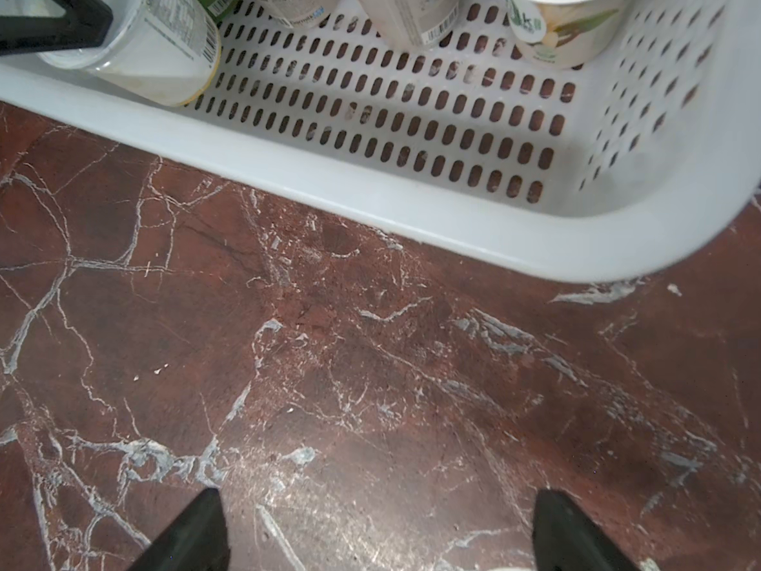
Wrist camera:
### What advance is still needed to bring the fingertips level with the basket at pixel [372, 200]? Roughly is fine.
0.05 m

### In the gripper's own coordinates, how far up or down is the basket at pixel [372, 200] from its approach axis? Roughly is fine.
up: 0.05 m

